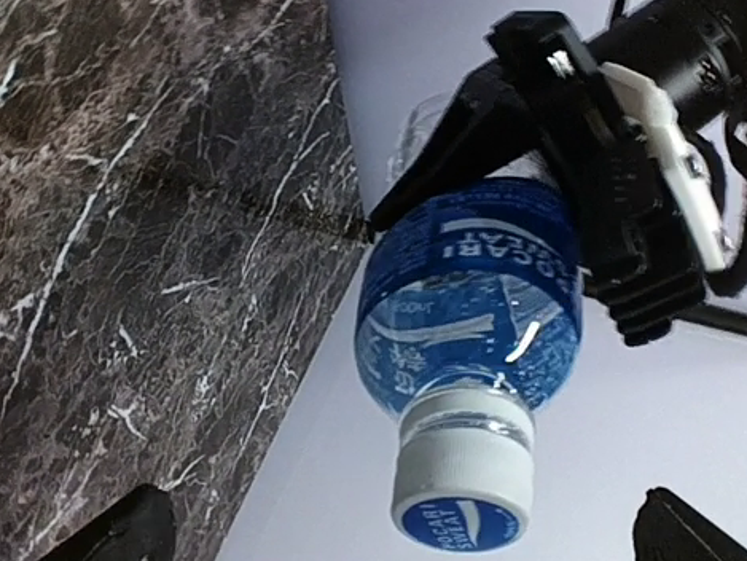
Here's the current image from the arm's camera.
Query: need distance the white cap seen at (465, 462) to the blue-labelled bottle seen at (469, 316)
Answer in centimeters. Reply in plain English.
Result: A string stretched from the white cap seen at (465, 462) to the blue-labelled bottle seen at (469, 316) would measure 3.6 centimeters.
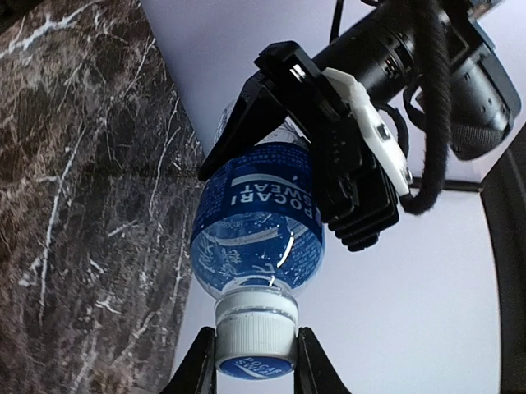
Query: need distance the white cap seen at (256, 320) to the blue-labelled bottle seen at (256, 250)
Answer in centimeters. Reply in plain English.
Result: A string stretched from the white cap seen at (256, 320) to the blue-labelled bottle seen at (256, 250) would measure 3.0 centimeters.
